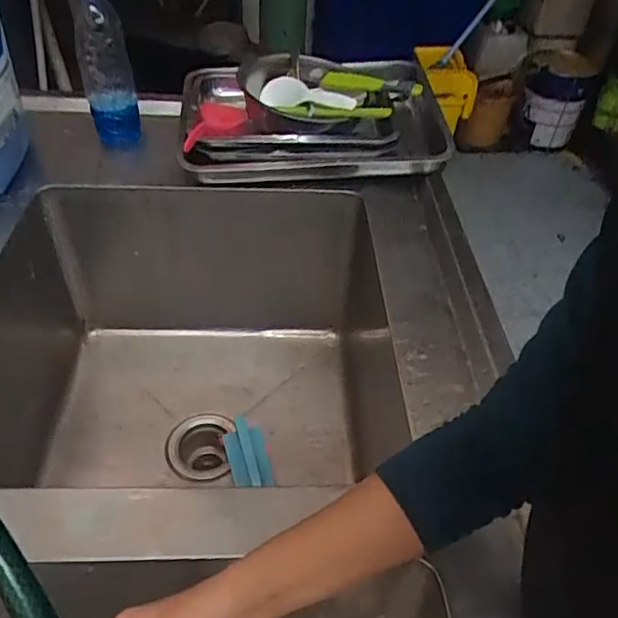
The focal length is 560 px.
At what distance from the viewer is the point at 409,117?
0.840 metres

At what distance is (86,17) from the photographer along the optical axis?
787 millimetres

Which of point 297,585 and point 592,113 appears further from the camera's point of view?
point 592,113

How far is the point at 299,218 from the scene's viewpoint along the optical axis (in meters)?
0.855

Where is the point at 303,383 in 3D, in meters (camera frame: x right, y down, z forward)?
(-0.009, 0.124, 0.933)

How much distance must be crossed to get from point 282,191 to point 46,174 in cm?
35.0

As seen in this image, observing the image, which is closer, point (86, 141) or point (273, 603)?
point (273, 603)

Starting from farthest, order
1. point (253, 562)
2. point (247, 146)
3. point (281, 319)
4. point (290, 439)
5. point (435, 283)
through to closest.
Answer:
point (281, 319)
point (290, 439)
point (247, 146)
point (435, 283)
point (253, 562)

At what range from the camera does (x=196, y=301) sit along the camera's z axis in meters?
1.001

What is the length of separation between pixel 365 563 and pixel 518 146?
2.467 m

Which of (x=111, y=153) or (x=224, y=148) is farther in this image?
(x=111, y=153)

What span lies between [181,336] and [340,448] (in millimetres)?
334

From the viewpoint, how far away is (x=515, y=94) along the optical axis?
2.412m

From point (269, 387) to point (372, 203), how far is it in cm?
38.9

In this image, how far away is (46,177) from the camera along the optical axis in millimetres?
822

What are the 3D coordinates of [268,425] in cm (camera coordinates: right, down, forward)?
(-6.2, 17.7, 86.1)

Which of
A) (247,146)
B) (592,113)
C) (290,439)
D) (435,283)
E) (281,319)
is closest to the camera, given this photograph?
(435,283)

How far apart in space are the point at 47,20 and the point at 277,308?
1.614 meters

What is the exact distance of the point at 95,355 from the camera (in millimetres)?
904

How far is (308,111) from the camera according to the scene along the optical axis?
79.7 cm

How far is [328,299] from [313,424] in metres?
0.263

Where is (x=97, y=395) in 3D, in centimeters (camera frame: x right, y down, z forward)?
(-33.0, 13.4, 88.0)

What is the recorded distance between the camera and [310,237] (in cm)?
90.2
